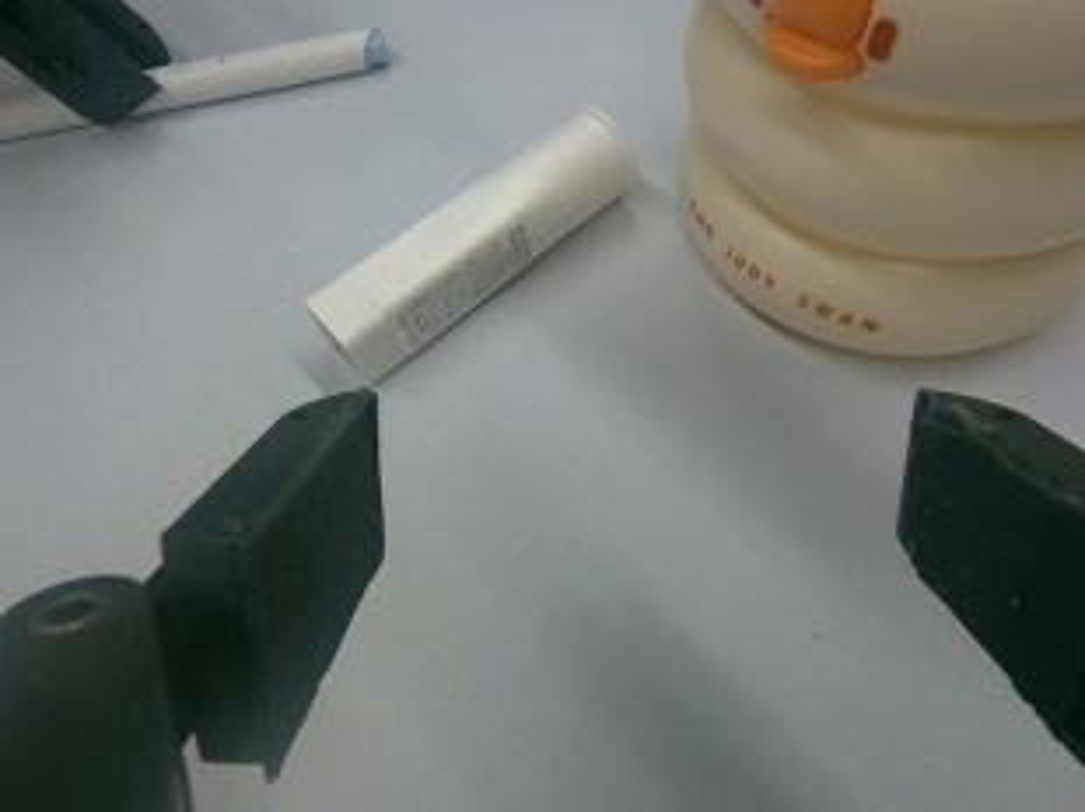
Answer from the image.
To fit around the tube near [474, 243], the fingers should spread 1.0 in.
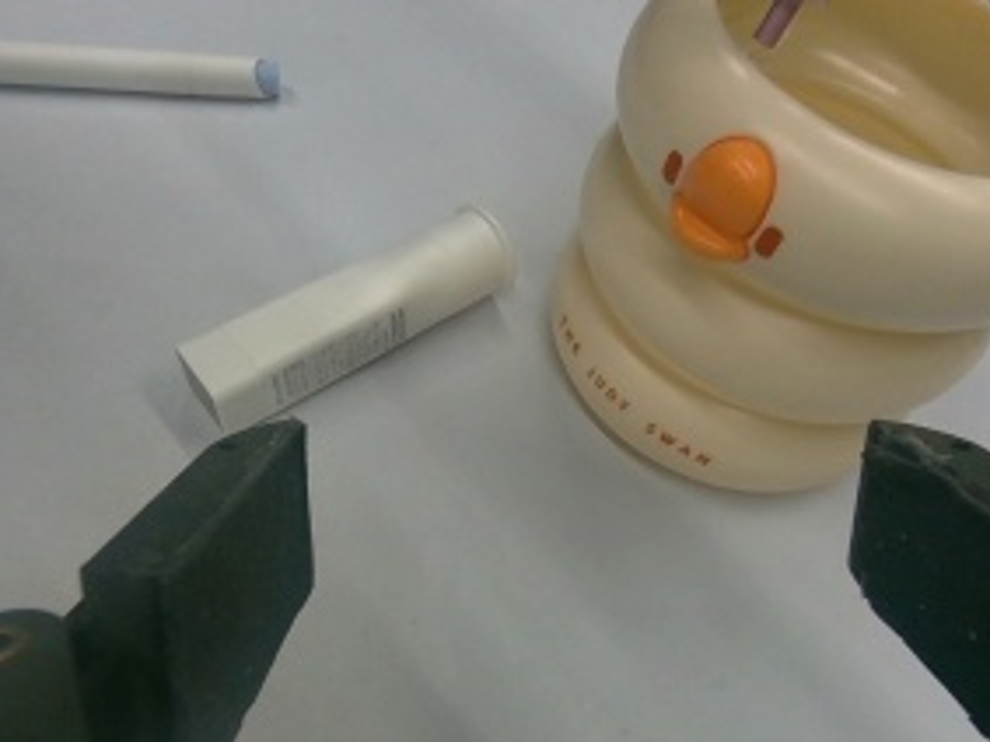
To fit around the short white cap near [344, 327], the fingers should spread 1.0 in.
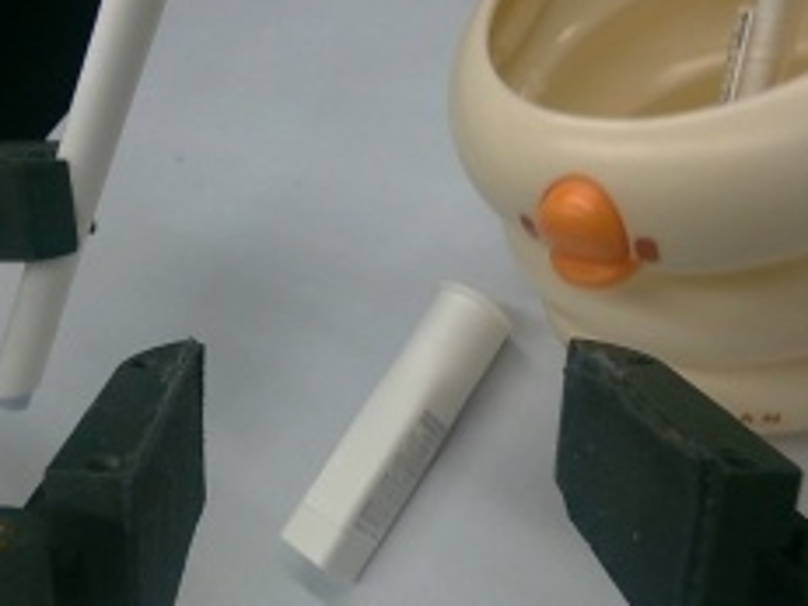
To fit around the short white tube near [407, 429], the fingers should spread 1.0 in.
